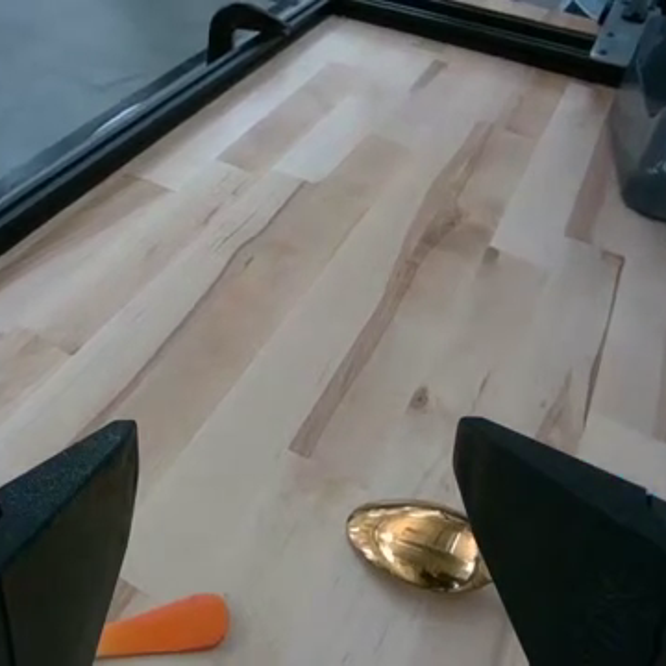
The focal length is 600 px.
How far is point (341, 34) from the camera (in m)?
0.66
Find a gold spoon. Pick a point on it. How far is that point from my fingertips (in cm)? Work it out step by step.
Where the fingertips would meet: pixel (299, 444), depth ~ 11.0 cm
Gold spoon: pixel (409, 535), depth ~ 27.2 cm
Forward = object depth - fingertip depth = 27.2 - 11.0 = 16.2 cm
Right of the fingertips ~ 6.5 cm
Down from the fingertips ~ 7.0 cm
Straight-line distance = sqrt(forward**2 + right**2 + down**2) = sqrt(16.2**2 + 6.5**2 + 7.0**2) = 18.8 cm
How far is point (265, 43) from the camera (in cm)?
60.3
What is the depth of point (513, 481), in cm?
8.8
